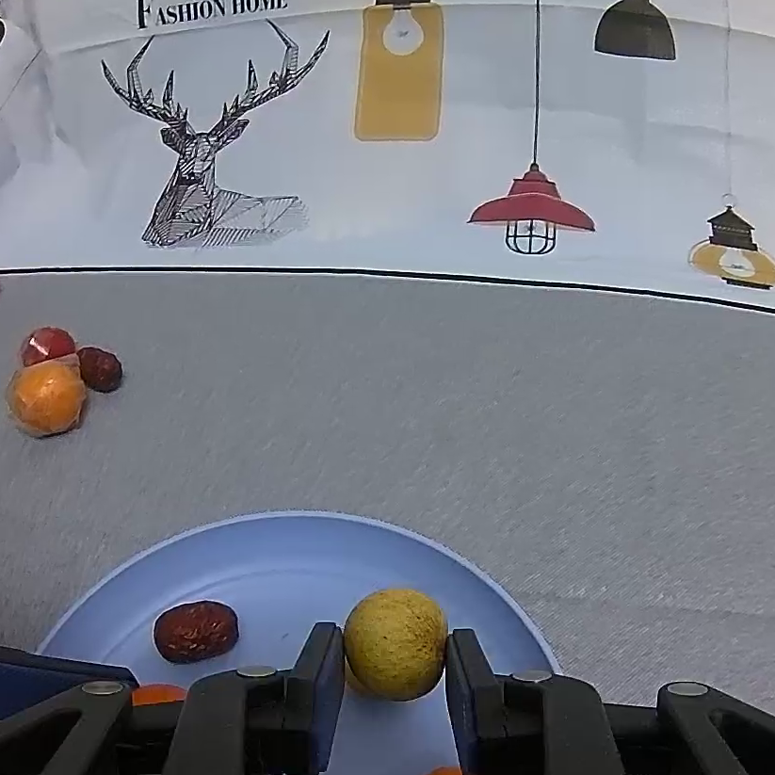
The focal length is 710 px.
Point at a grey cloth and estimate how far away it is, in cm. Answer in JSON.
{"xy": [733, 508], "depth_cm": 29.1}
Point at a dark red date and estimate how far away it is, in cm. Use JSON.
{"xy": [196, 630], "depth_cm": 25.1}
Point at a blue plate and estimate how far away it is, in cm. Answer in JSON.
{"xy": [309, 550], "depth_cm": 27.4}
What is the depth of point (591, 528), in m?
0.291
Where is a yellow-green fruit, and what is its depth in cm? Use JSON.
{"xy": [395, 644], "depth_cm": 14.6}
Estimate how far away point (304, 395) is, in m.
0.357
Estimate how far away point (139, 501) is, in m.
0.318
